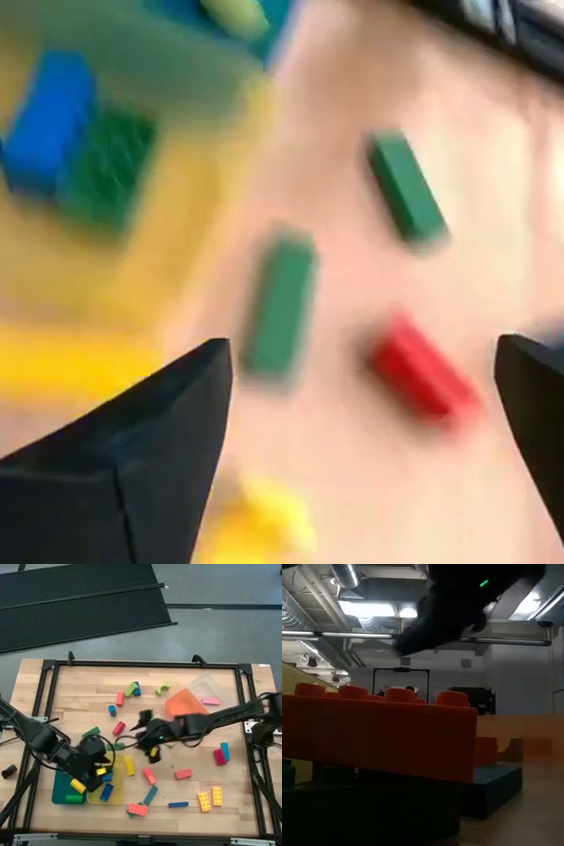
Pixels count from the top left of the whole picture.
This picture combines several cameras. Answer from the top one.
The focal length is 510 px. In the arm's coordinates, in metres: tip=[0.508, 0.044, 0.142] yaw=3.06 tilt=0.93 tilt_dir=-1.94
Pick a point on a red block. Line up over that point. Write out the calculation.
Red block: pixel (422, 373)
Spot straight below the gripper: (226, 470)
Offset right in the image ≈ 0.087 m
Offset up in the image ≈ 0.046 m
Image right, in the arm's axes = (cos(yaw), sin(yaw)) = (cos(3.06), sin(3.06)) = (-0.997, 0.082)
Image up, in the arm's axes = (-sin(yaw), cos(yaw)) = (-0.082, -0.997)
Move = offset right * image right + offset up * image up = 0.087 * (-0.997, 0.082) + 0.046 * (-0.082, -0.997) = (-0.091, -0.039) m
Goal = tip + move = (0.508, 0.044) + (-0.091, -0.039) = (0.417, 0.005) m
Distance to move = sqrt((-0.091)^2 + (-0.039)^2) = 0.099 m
Already lined up (within 0.02 m)? 0.099 >= 0.02, so no
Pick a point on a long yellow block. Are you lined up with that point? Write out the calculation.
Long yellow block: pixel (47, 364)
Spot straight below the gripper: (226, 470)
Offset right in the image ≈ -0.078 m
Offset up in the image ≈ 0.033 m
Image right, in the arm's axes = (cos(yaw), sin(yaw)) = (cos(3.06), sin(3.06)) = (-0.997, 0.082)
Image up, in the arm's axes = (-sin(yaw), cos(yaw)) = (-0.082, -0.997)
Move = offset right * image right + offset up * image up = -0.078 * (-0.997, 0.082) + 0.033 * (-0.082, -0.997) = (0.075, -0.039) m
Goal = tip + move = (0.508, 0.044) + (0.075, -0.039) = (0.583, 0.005) m
Distance to move = sqrt(0.075^2 + (-0.039)^2) = 0.085 m
Lined up (within 0.02 m)? 0.085 >= 0.02, so no
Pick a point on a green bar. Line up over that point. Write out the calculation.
Green bar: pixel (279, 306)
Spot straight below the gripper: (226, 470)
Offset right in the image ≈ 0.016 m
Offset up in the image ≈ 0.075 m
Image right, in the arm's axes = (cos(yaw), sin(yaw)) = (cos(3.06), sin(3.06)) = (-0.997, 0.082)
Image up, in the arm's axes = (-sin(yaw), cos(yaw)) = (-0.082, -0.997)
Move = offset right * image right + offset up * image up = 0.016 * (-0.997, 0.082) + 0.075 * (-0.082, -0.997) = (-0.022, -0.073) m
Goal = tip + move = (0.508, 0.044) + (-0.022, -0.073) = (0.486, -0.029) m
Distance to move = sqrt((-0.022)^2 + (-0.073)^2) = 0.076 m
Already lined up (within 0.02 m)? 0.076 >= 0.02, so no
